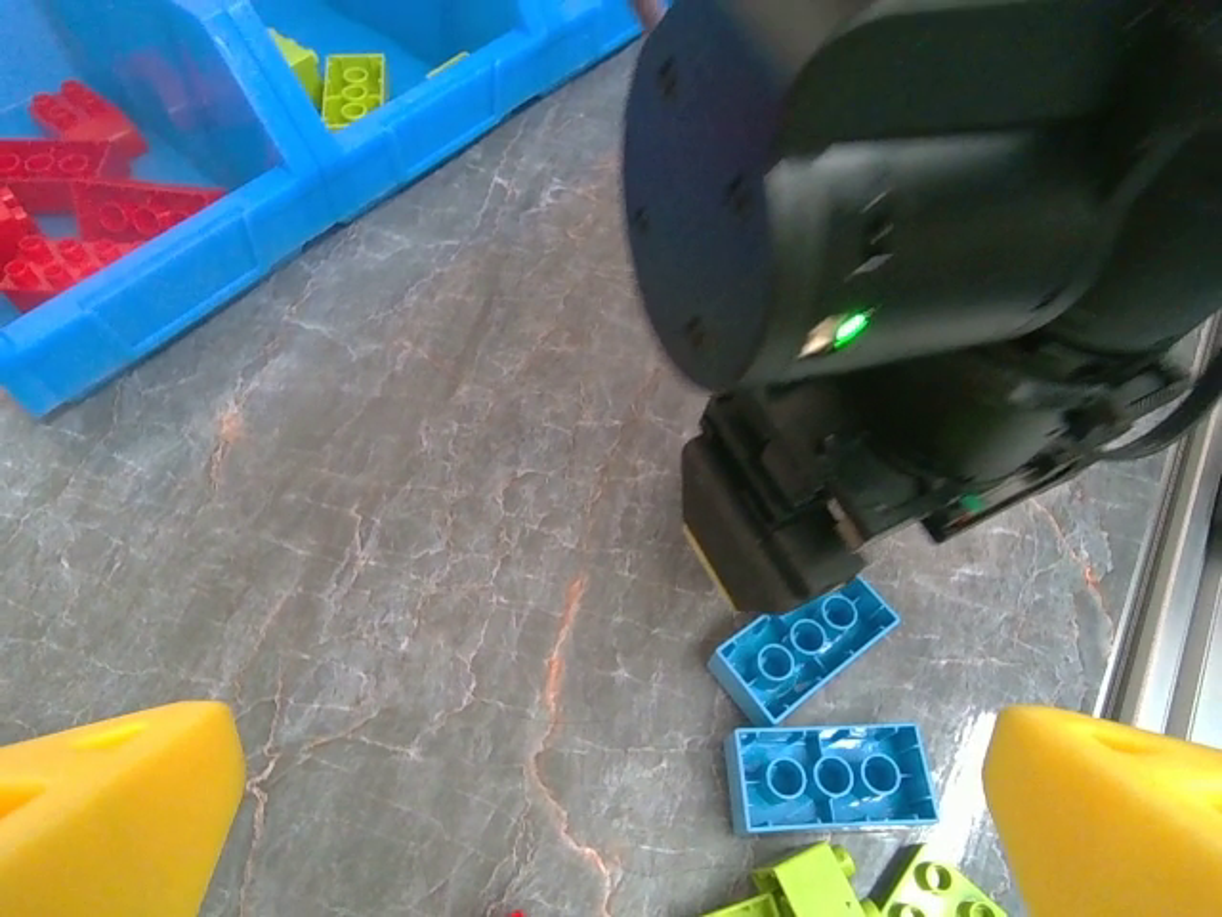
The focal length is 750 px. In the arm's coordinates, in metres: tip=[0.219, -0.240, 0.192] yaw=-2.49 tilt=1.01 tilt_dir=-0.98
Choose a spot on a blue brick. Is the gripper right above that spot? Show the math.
Blue brick: pixel (816, 778)
Spot straight below the gripper: (569, 856)
Offset right in the image ≈ 0.079 m
Offset up in the image ≈ 0.021 m
Image right, in the arm's axes = (cos(yaw), sin(yaw)) = (cos(-2.49), sin(-2.49)) = (-0.795, -0.606)
Image up, in the arm's axes = (-sin(yaw), cos(yaw)) = (0.606, -0.795)
Move = offset right × image right + offset up × image up = 0.079 × (-0.795, -0.606) + 0.021 × (0.606, -0.795) = (-0.050, -0.065) m
New position = tip + move = (0.219, -0.240) + (-0.050, -0.065) = (0.169, -0.305) m
Length of the move = √((-0.050)² + (-0.065)²) = 0.082 m
Lined up (within 0.02 m)? 0.082 ≥ 0.02, so no
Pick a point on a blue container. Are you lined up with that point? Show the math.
Blue container: pixel (226, 119)
Spot straight below the gripper: (569, 856)
Offset right in the image ≈ -0.163 m
Offset up in the image ≈ 0.288 m
Image right, in the arm's axes = (cos(yaw), sin(yaw)) = (cos(-2.49), sin(-2.49)) = (-0.795, -0.606)
Image up, in the arm's axes = (-sin(yaw), cos(yaw)) = (0.606, -0.795)
Move = offset right × image right + offset up × image up = -0.163 × (-0.795, -0.606) + 0.288 × (0.606, -0.795) = (0.304, -0.130) m
New position = tip + move = (0.219, -0.240) + (0.304, -0.130) = (0.523, -0.370) m
Length of the move = √(0.304² + (-0.130)²) = 0.331 m
Lined up (within 0.02 m)? 0.331 ≥ 0.02, so no
